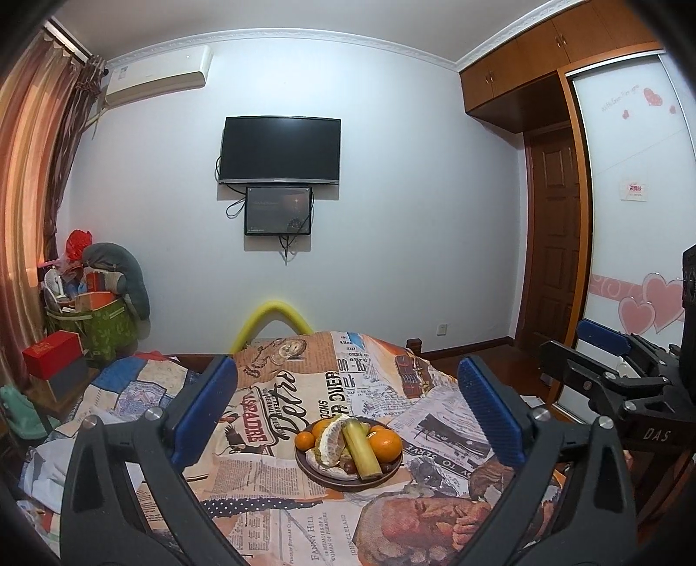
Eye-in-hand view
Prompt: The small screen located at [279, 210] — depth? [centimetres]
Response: about 148.2 cm

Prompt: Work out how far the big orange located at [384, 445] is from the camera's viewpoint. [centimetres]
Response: about 38.8 cm

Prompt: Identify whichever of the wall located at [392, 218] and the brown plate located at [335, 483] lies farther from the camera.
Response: the wall

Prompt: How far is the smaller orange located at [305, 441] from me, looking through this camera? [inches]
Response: about 16.0 in

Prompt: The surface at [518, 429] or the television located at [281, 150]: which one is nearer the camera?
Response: the surface at [518, 429]

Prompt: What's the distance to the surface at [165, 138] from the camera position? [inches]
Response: about 49.7 in

